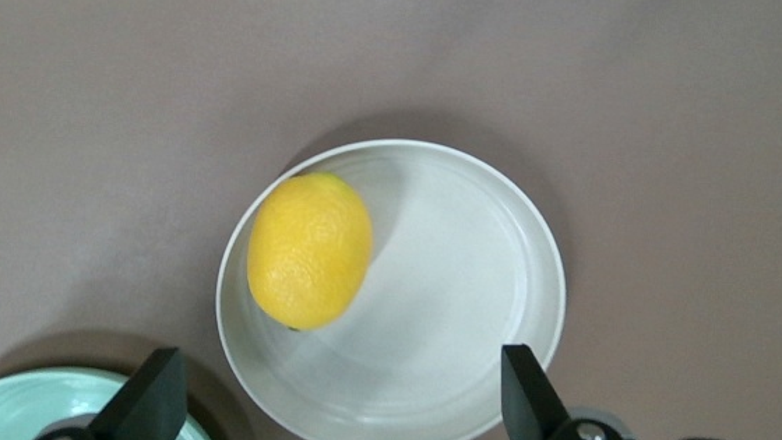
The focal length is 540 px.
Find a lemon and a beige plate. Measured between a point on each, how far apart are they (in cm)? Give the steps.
Lemon: at (309, 249), depth ≈ 26.6 cm
Beige plate: at (474, 366), depth ≈ 34.0 cm
Offset across the image ≈ 12.8 cm
Depth offset = 34.0 − 26.6 = 7.4 cm
Total distance = √(offset across the image² + depth offset²) = √(12.8² + 7.4²) = 14.8 cm
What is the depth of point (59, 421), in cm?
33.6
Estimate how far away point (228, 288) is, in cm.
31.5
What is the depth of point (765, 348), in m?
0.359
